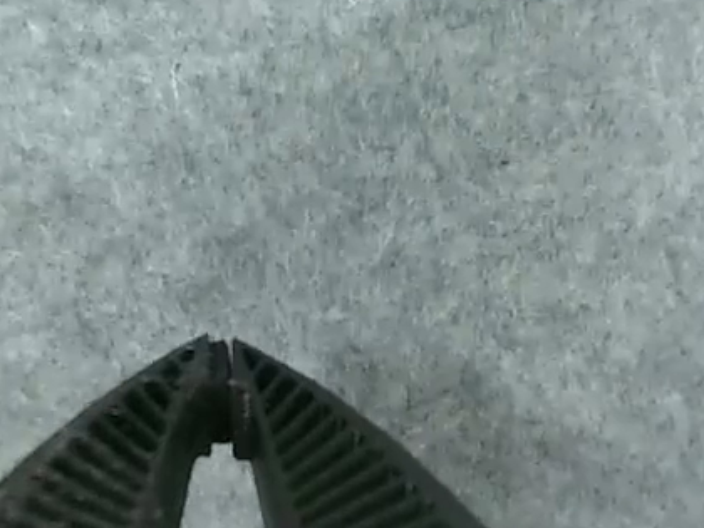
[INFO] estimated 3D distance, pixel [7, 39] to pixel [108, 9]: 20 mm.
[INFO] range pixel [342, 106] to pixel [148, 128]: 40 mm.
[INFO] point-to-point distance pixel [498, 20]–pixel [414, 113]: 28 mm.
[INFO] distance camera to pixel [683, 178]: 180 mm.
